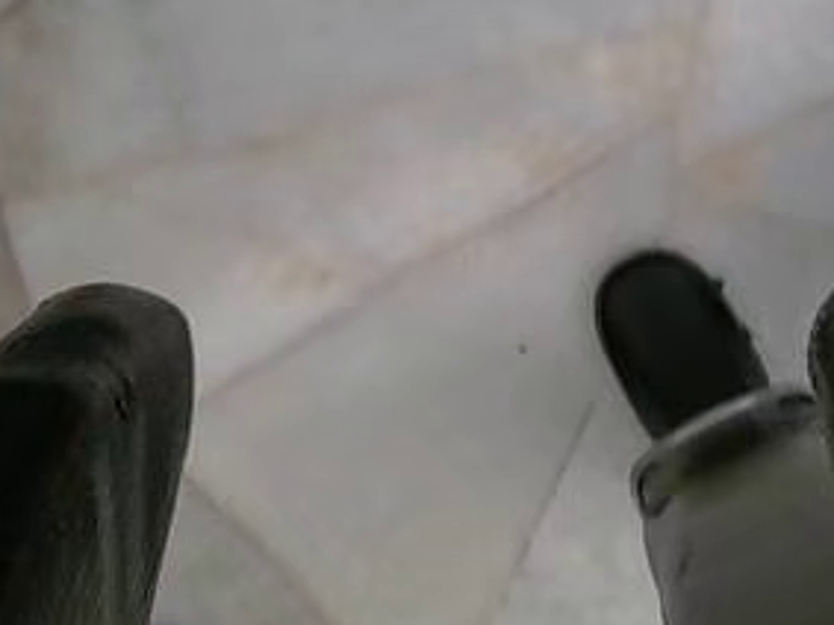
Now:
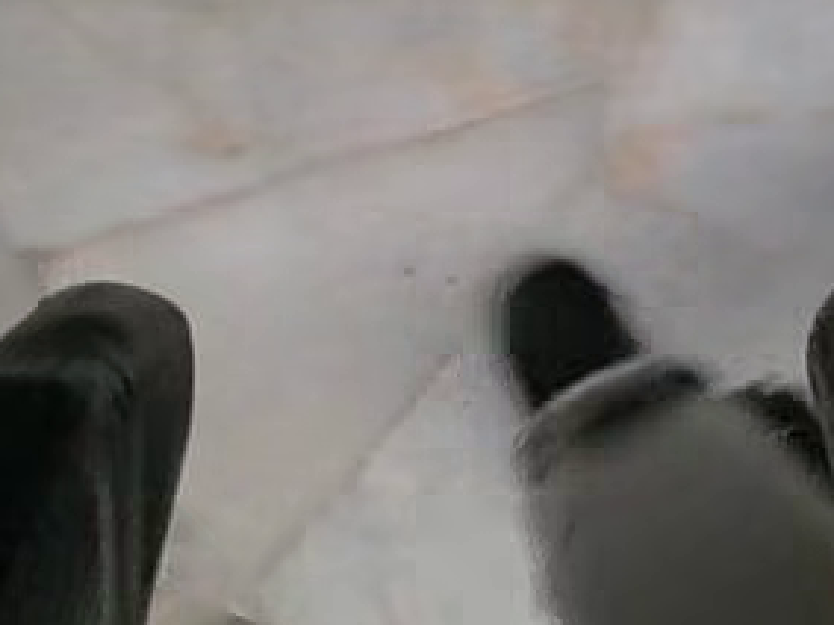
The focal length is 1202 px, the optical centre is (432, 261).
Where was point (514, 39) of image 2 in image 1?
[569, 97]
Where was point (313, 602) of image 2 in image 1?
out of view
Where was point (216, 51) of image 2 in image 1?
[281, 186]
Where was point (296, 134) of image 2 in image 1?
[380, 245]
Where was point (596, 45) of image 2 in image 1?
[652, 80]
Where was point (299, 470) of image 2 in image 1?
[469, 569]
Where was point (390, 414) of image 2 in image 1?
[545, 491]
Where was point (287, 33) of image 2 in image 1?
[346, 151]
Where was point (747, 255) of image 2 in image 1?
out of view
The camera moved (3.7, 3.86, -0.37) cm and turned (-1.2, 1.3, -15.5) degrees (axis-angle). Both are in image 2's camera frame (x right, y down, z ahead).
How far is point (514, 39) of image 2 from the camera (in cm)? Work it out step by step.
Same point in image 1: (569, 97)
Lens distortion: small
Without the rotation = (569, 97) rotated by (1.2, -1.3, 15.5) degrees = (584, 111)
Disparity in y = 111 - 39 = 72 px
Pixels from centre = 111 - 261 = -150 px
Depth = (focal length * move down - pixels from centre * move ahead) / disparity = (1202 * 3.86 - (-150) * (-0.37)) / 72 = (4639.72 - 55.5) / 72 = 4584.22 / 72 = 63.7 cm
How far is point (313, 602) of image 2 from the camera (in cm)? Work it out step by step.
Same point in image 1: out of view, so can't triangulate
Depth by eye ~ 70.5 cm
